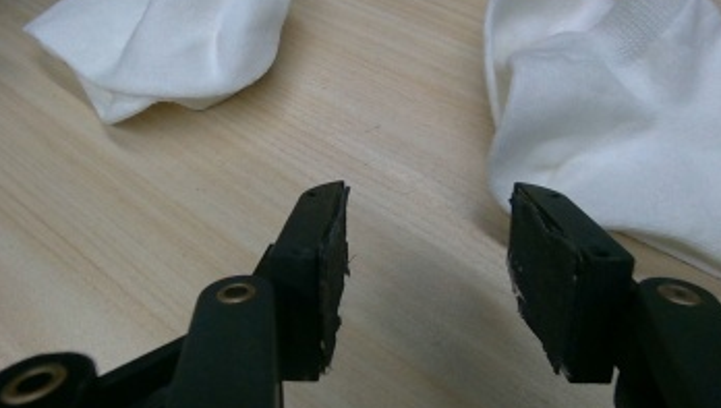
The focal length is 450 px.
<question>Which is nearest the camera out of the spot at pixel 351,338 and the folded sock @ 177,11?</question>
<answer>The spot at pixel 351,338.</answer>
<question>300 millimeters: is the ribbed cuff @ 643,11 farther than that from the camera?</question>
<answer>No.</answer>
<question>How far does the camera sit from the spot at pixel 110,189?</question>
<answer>149 millimeters.</answer>
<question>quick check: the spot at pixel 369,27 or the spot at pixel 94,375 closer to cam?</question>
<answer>The spot at pixel 94,375.</answer>
